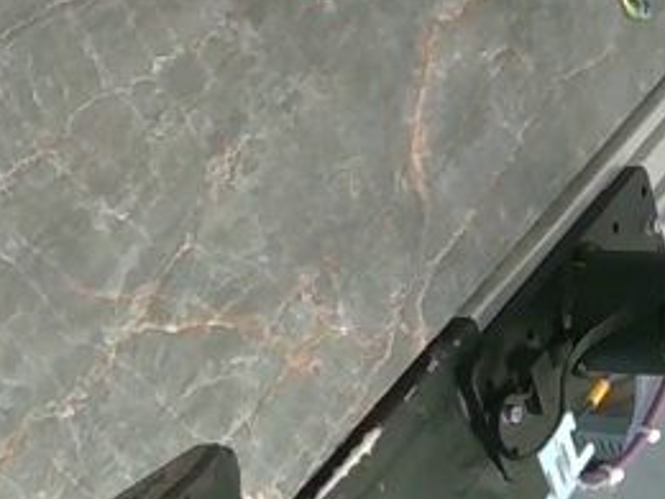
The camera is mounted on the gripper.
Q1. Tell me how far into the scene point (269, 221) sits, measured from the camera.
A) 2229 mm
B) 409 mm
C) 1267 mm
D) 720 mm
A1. B) 409 mm

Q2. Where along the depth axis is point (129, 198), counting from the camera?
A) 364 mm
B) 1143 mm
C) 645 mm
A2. A) 364 mm

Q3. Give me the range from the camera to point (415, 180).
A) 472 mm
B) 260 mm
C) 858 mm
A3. A) 472 mm

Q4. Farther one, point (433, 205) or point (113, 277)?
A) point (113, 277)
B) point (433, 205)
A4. B) point (433, 205)

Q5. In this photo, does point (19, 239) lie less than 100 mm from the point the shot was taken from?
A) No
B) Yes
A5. A) No

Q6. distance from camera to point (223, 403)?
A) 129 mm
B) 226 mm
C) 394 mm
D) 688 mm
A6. C) 394 mm

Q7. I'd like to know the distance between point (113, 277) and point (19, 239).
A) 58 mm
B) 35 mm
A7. B) 35 mm

